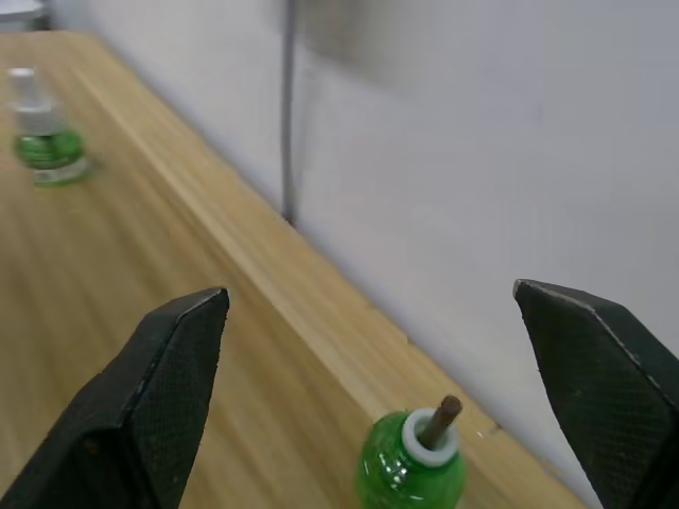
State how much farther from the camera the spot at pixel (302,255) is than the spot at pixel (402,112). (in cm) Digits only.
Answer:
8.7
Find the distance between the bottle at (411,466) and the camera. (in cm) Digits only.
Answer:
15.5
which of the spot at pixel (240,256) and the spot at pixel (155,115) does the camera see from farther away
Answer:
spot at pixel (155,115)
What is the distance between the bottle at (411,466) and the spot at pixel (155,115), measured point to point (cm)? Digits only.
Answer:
41.3
